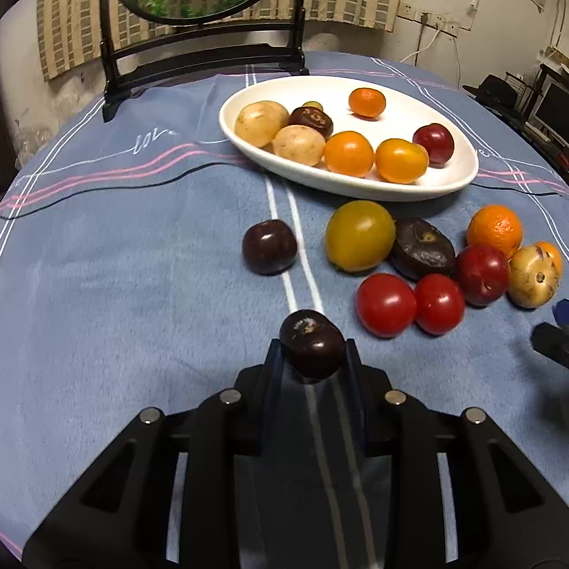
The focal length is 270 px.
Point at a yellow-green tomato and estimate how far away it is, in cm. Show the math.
Pixel: (359, 234)
Edges: (360, 200), (360, 272)
Size in pixels = 272 - 200 = 72 px
Physical size ≈ 4.0 cm
Depth = focal length * physical size / size in pixels = 270 * 4.0 / 72 = 15.0 cm
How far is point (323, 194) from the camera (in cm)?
18.6
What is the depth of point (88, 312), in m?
0.122
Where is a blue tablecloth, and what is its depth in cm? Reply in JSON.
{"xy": [114, 284], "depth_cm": 13.5}
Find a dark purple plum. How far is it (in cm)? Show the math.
Pixel: (311, 343)
Edges: (290, 314), (334, 372)
Size in pixels = sqrt((334 - 290)^2 + (372 - 314)^2) = 73 px
Physical size ≈ 3.1 cm
Depth = focal length * physical size / size in pixels = 270 * 3.1 / 73 = 11.5 cm
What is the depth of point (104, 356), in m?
0.111
